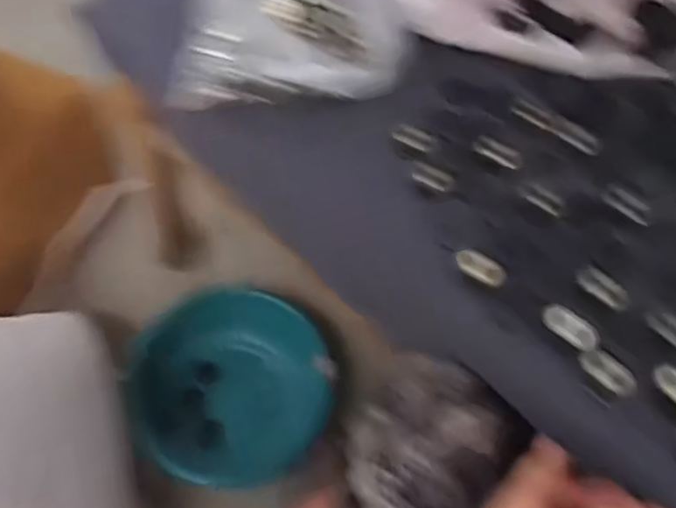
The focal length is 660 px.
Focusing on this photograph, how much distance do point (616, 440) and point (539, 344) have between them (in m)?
0.073

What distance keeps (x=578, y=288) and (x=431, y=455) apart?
16.5 centimetres

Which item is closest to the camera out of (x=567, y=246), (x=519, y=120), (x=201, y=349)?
(x=567, y=246)

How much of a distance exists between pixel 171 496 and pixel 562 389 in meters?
0.559

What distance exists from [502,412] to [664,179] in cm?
24.8

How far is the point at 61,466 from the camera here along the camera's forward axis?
630 millimetres

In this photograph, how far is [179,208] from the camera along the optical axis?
38.35 inches

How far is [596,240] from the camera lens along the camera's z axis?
1.776ft

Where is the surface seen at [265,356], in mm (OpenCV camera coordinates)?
(-107, 136, 951)

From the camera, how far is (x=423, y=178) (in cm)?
54.9

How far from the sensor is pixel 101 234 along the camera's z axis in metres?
1.026

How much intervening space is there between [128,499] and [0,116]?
2.033ft

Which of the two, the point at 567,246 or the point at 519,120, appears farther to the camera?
the point at 519,120

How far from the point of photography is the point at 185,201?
3.173ft

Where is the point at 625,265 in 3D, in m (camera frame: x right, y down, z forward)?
(0.217, 0.004, 0.530)

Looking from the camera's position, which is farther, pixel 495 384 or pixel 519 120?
pixel 519 120

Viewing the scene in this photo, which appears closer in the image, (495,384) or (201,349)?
(495,384)

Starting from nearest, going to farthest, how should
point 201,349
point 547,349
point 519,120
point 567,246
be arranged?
point 547,349 < point 567,246 < point 519,120 < point 201,349

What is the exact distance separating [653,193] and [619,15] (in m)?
0.246

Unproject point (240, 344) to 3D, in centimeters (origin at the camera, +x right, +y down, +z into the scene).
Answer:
(-14.3, 12.1, 95.1)

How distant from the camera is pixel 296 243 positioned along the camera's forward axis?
613 millimetres

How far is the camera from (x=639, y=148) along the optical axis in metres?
0.593

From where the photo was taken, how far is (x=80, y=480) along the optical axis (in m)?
0.653
